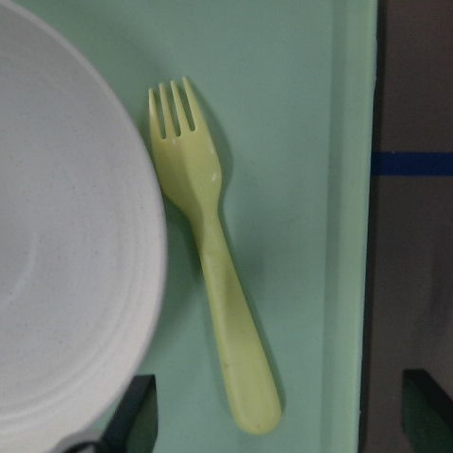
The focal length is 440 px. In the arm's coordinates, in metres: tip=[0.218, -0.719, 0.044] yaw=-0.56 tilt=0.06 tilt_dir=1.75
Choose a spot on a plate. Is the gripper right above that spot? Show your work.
Plate: at (52, 219)
Going straight down, the gripper lands at: (275, 352)
Error right in the picture: about -0.095 m
Error up in the picture: about 0.062 m
Picture right, in the arm's axes = (cos(yaw), sin(yaw)) = (cos(-0.56), sin(-0.56)) = (0.847, -0.531)
Picture up, in the arm's axes = (-sin(yaw), cos(yaw)) = (0.531, 0.847)
Move = error right * picture right + error up * picture up = -0.095 * (0.847, -0.531) + 0.062 * (0.531, 0.847) = (-0.048, 0.103) m
New position = tip + move = (0.218, -0.719) + (-0.048, 0.103) = (0.170, -0.616) m
Length of the move = sqrt((-0.048)^2 + 0.103^2) = 0.114 m
Lined up (within 0.02 m)? 0.114 >= 0.02, so no
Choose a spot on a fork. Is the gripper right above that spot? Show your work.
Fork: at (189, 170)
Going straight down, the gripper lands at: (275, 352)
Error right in the picture: about -0.034 m
Error up in the picture: about 0.081 m
Picture right, in the arm's axes = (cos(yaw), sin(yaw)) = (cos(-0.56), sin(-0.56)) = (0.847, -0.531)
Picture up, in the arm's axes = (-sin(yaw), cos(yaw)) = (0.531, 0.847)
Move = error right * picture right + error up * picture up = -0.034 * (0.847, -0.531) + 0.081 * (0.531, 0.847) = (0.014, 0.087) m
New position = tip + move = (0.218, -0.719) + (0.014, 0.087) = (0.232, -0.632) m
Length of the move = sqrt(0.014^2 + 0.087^2) = 0.088 m
Lined up (within 0.02 m)? 0.088 >= 0.02, so no
